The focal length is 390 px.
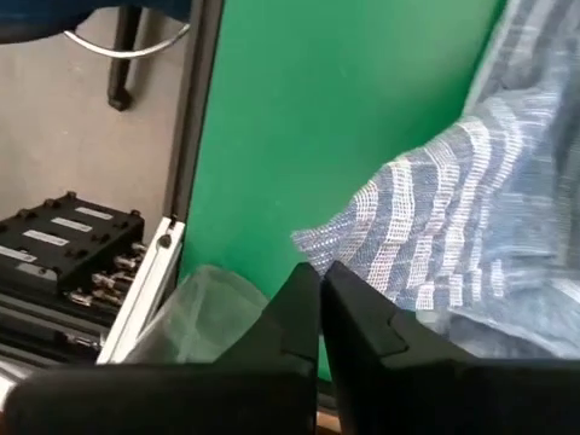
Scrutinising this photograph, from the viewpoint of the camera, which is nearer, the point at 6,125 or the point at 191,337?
the point at 191,337

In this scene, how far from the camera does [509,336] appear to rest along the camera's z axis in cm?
21.4

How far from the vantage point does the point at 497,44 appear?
0.231 meters

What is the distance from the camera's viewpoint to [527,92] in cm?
19.9

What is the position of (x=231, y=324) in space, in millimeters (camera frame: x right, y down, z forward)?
(-45, 83, 301)

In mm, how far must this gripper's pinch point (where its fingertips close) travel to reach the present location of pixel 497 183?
119

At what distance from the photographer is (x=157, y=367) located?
3.5 centimetres

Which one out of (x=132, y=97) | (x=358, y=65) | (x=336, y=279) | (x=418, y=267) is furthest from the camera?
(x=132, y=97)

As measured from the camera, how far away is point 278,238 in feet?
1.017

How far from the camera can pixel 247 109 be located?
11.04 inches

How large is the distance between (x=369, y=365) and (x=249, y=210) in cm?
24.9

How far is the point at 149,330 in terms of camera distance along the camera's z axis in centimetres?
27.0

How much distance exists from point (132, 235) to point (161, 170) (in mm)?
745

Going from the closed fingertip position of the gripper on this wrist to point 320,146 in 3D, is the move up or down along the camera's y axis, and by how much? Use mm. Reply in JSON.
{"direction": "up", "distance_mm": 70}

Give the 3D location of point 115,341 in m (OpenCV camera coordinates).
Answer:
(-0.126, 0.089, 0.277)

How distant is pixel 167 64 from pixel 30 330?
90.6cm

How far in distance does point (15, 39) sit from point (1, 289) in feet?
1.025

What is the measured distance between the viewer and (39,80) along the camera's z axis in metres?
1.145

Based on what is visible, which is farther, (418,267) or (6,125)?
(6,125)

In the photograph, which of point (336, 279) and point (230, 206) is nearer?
point (336, 279)

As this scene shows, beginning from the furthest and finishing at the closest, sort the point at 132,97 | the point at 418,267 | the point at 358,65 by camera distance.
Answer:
the point at 132,97 → the point at 358,65 → the point at 418,267

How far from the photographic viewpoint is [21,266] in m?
0.361

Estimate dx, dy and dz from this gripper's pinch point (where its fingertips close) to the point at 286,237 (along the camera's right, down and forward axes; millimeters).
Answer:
(-10, -3, 199)

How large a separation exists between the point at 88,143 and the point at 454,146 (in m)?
1.253

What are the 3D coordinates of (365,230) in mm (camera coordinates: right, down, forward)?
(24, 4, 127)

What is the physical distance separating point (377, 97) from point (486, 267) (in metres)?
0.131

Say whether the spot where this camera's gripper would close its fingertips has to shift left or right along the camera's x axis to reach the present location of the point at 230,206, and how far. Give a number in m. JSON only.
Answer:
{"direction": "left", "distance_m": 0.055}
